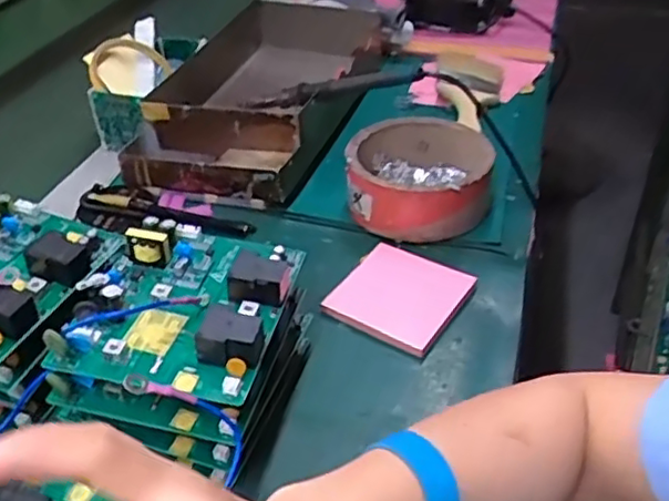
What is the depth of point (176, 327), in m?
0.388
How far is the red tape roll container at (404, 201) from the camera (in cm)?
59.9
